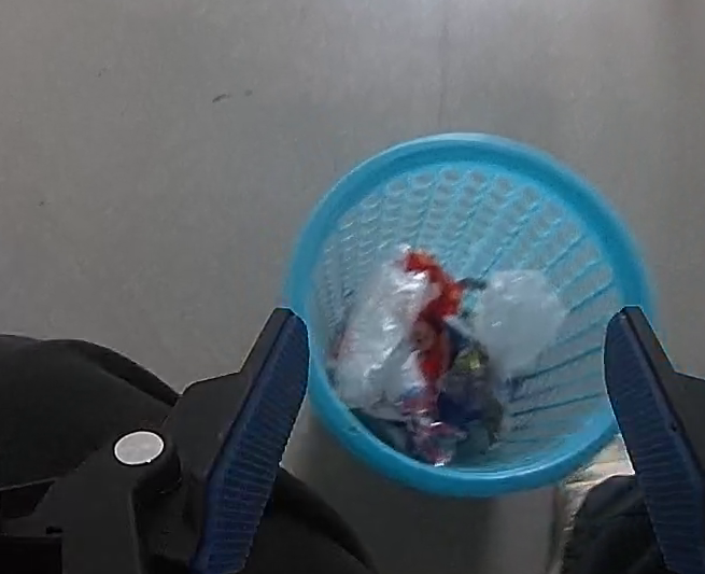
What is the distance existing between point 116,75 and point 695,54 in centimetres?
81.5

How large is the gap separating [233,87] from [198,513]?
2.377 ft

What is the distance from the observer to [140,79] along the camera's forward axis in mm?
736

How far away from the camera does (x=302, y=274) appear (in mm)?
435

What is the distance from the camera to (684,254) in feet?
2.412

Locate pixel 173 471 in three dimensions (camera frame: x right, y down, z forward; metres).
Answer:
(-0.024, 0.025, 0.084)

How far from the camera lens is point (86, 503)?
75mm

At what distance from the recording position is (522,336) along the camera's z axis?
0.554 m

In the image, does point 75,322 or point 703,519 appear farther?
point 75,322

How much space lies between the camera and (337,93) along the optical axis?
2.485 ft

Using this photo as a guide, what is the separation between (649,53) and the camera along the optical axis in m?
0.837

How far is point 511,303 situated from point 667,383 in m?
0.475

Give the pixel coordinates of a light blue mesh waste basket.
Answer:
(559, 193)

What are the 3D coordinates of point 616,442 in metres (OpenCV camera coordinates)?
(0.251, 0.161, 0.605)

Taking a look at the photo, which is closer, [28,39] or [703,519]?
[703,519]

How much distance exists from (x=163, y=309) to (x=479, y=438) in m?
0.335

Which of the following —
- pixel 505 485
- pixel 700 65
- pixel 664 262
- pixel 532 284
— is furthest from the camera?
pixel 700 65

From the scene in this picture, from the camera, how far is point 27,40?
2.409 feet
